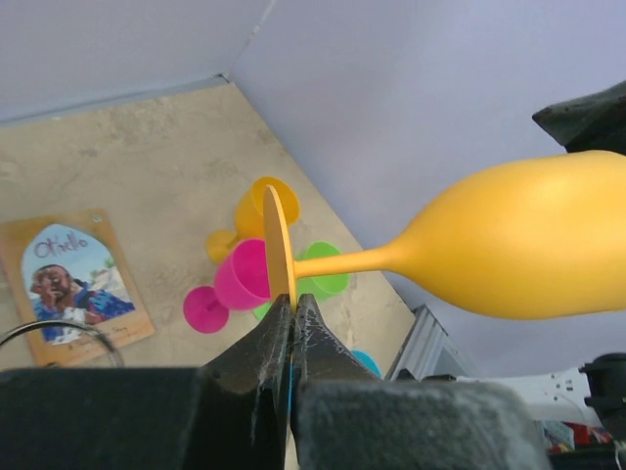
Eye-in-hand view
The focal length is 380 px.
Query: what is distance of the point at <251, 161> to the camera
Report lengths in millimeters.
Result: 801 millimeters
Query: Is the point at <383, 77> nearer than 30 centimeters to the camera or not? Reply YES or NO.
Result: NO
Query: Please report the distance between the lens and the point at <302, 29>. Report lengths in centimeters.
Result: 77.9 centimeters
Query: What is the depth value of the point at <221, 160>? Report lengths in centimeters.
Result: 74.7 centimeters
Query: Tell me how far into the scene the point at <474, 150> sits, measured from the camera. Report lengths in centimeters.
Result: 71.9 centimeters
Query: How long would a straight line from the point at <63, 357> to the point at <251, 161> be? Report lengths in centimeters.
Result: 49.6 centimeters
